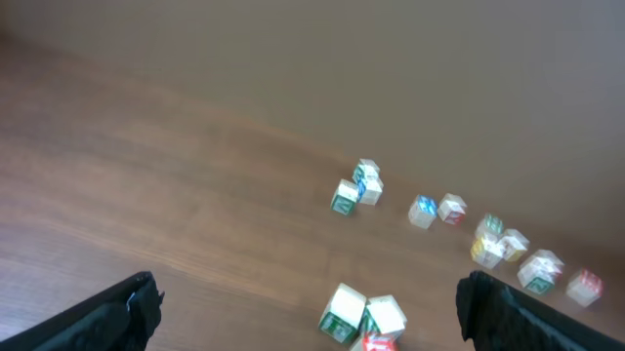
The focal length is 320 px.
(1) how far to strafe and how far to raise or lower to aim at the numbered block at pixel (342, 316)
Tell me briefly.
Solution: About 0.03 m right and 0.16 m down.
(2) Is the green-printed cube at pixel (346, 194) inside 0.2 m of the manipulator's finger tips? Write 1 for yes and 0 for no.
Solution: 0
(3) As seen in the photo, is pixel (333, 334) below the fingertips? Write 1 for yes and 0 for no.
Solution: 1.
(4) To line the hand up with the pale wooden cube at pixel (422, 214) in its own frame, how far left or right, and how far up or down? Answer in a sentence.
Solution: Aligning the claw with the pale wooden cube at pixel (422, 214) in the gripper's own frame takes 0.17 m right and 0.20 m down.
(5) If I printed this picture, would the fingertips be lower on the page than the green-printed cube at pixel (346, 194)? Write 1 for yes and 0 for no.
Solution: 1.
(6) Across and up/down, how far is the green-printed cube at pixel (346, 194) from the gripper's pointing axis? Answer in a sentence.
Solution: To center the green-printed cube at pixel (346, 194) on the tool axis, the gripper moves 0.05 m right and 0.15 m down.
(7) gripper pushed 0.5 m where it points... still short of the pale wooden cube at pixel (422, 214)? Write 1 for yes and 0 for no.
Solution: 0
